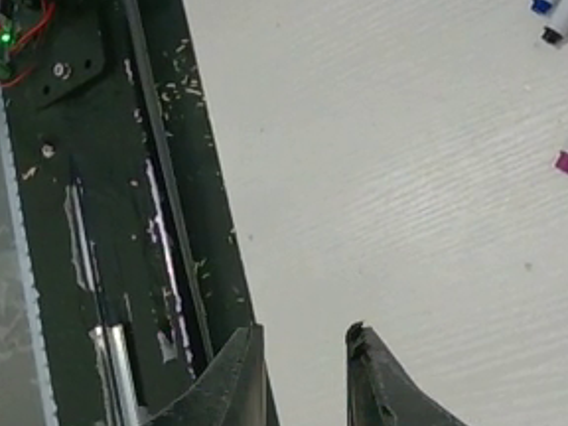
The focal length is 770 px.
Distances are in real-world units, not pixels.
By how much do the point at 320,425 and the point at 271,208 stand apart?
0.390 ft

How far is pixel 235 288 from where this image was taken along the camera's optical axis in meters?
0.438

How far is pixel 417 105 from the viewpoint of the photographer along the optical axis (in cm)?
38.1

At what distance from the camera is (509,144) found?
0.353 m

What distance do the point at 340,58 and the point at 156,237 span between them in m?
0.153

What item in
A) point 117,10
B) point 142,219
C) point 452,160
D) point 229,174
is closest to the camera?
point 452,160

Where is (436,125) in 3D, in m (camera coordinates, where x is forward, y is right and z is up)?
(0.374, 0.074, 0.042)

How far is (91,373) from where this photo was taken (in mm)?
476

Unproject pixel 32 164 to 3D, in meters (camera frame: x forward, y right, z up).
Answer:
(0.524, -0.168, 0.032)

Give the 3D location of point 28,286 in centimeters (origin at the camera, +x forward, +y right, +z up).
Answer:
(51.8, -17.0, -5.0)

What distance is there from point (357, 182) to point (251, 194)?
0.067 m

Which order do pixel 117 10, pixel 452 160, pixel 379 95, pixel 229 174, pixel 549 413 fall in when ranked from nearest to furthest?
1. pixel 549 413
2. pixel 452 160
3. pixel 379 95
4. pixel 229 174
5. pixel 117 10

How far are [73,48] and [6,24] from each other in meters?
0.077

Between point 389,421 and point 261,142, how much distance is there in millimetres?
344

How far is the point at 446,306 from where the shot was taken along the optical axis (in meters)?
0.361

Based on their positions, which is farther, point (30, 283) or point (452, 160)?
point (30, 283)

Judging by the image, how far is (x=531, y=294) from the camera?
13.35 inches

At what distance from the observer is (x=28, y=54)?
53.3 cm

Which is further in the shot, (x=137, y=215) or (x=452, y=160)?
(x=137, y=215)

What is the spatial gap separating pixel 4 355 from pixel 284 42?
28.4 cm

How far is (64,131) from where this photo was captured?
0.511 meters

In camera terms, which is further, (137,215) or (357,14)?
(137,215)

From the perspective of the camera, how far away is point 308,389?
397 mm
